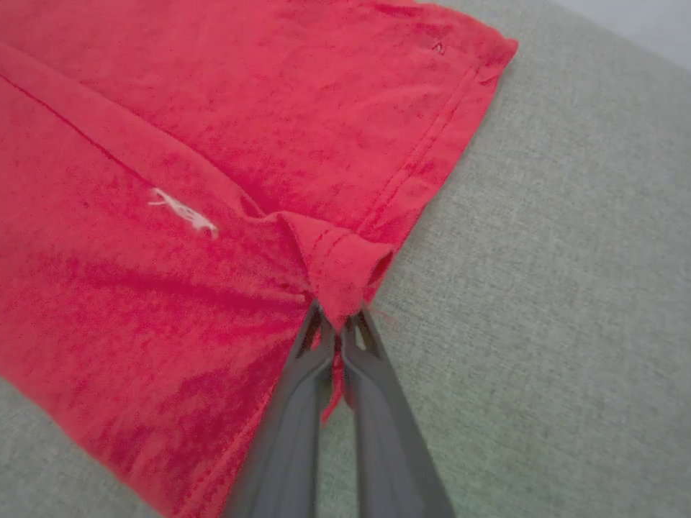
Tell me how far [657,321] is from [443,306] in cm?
8.8

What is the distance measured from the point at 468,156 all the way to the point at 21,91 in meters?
0.181

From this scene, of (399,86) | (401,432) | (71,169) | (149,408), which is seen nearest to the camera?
(401,432)

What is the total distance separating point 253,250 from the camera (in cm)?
11.7

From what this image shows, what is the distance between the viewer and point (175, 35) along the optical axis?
154mm

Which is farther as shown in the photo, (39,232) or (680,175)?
(680,175)

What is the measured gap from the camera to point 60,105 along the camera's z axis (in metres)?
0.128

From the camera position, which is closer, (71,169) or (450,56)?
(71,169)

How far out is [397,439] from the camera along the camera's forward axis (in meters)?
0.061

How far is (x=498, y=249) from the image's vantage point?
0.450 feet

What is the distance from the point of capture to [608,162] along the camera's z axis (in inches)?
6.50

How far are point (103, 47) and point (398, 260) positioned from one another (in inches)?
6.11

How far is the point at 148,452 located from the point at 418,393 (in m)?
0.082

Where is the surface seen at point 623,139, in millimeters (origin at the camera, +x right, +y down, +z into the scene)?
(138, -60, 174)

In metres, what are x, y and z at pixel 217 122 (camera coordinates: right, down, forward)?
(-0.051, -0.054, 0.140)

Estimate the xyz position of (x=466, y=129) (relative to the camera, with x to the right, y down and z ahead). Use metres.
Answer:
(0.053, -0.057, 0.155)

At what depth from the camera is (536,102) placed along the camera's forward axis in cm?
17.4

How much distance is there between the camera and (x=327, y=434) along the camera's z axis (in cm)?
10.9

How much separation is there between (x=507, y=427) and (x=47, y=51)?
232mm

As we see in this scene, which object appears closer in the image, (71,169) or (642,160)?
(71,169)

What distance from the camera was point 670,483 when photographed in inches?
4.58

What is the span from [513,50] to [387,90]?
73mm

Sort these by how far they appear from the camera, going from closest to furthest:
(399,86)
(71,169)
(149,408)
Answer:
(149,408), (71,169), (399,86)
